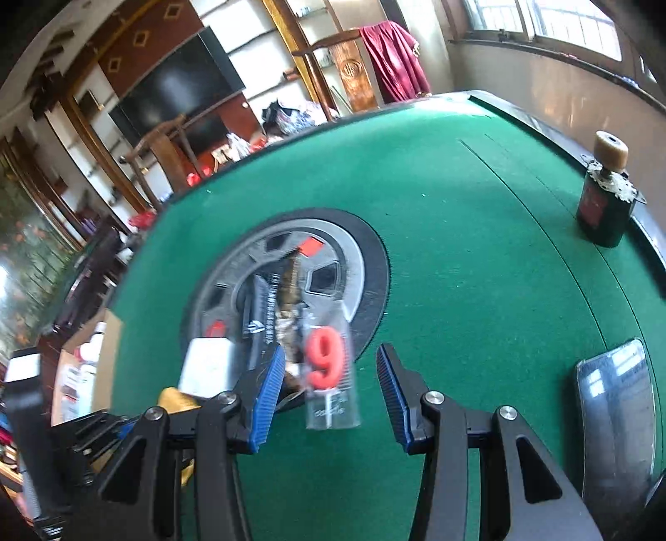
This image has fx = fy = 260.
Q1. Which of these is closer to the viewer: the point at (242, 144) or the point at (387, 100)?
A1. the point at (387, 100)

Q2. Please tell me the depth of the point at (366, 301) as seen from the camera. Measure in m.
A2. 0.192 metres

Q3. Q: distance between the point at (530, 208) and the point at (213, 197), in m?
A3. 0.532 metres

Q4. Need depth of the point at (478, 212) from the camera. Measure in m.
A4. 0.203 metres

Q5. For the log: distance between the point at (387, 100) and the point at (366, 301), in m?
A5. 1.104 metres

